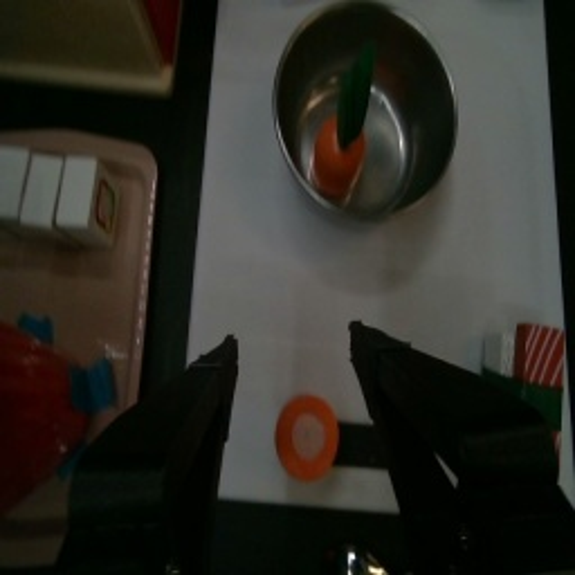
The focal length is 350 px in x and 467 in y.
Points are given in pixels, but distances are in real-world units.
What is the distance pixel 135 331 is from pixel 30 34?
168 millimetres

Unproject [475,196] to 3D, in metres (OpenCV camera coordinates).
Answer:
(0.145, -0.055, 0.273)

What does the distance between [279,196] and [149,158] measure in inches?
4.01

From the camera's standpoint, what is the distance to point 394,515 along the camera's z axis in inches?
9.58

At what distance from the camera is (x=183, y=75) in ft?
0.932

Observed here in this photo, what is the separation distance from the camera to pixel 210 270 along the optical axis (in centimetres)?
26.3

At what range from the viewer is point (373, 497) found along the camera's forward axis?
0.244 m

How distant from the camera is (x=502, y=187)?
274 millimetres

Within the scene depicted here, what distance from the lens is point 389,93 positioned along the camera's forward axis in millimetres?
268

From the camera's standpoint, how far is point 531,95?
0.930 feet

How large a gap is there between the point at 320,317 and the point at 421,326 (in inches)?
2.94

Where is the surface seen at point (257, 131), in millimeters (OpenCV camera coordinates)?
(-25, -94, 277)

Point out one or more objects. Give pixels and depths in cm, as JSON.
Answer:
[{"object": "bowl", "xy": [427, 138], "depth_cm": 25.0}]

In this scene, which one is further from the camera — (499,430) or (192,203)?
(192,203)

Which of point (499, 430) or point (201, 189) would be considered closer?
point (499, 430)

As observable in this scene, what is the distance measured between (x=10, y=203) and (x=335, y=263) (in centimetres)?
22.2

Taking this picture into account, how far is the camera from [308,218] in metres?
0.268

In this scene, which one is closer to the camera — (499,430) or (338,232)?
(499,430)
